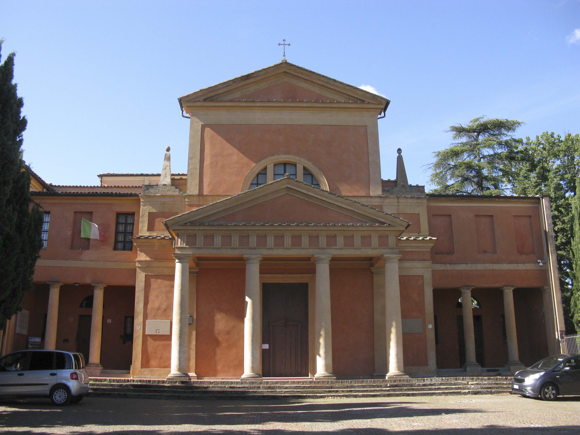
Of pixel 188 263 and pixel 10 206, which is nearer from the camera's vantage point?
pixel 10 206

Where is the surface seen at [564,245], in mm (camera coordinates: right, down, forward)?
(14815, 1508, 27828)

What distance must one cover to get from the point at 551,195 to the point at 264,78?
17594 mm

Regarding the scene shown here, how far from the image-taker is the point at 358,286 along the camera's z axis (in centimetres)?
2164

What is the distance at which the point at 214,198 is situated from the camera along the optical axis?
869 inches

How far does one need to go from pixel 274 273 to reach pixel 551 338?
12.7 meters

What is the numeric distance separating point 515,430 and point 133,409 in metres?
9.67

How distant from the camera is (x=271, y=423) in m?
11.8

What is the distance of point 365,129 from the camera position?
2338 cm

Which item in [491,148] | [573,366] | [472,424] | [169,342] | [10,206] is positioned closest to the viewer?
[472,424]

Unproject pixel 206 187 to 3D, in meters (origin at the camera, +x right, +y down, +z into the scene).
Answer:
(-3.65, -1.32, 22.47)

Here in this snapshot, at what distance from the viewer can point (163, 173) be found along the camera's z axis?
23.0m

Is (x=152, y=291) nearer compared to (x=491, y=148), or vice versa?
(x=152, y=291)

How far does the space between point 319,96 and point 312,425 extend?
15.9 meters

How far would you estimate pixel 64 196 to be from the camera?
23.2 m

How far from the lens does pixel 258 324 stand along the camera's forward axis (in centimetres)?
1848

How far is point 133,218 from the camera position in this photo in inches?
929

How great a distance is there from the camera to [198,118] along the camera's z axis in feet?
76.2

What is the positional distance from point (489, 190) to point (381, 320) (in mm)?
19111

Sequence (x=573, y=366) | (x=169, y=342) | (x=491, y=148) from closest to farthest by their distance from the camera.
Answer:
(x=573, y=366)
(x=169, y=342)
(x=491, y=148)

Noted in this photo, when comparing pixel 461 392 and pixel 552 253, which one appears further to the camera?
pixel 552 253

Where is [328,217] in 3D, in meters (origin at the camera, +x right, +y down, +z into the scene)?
(1.44, -0.02, 19.33)

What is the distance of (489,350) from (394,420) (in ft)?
48.9
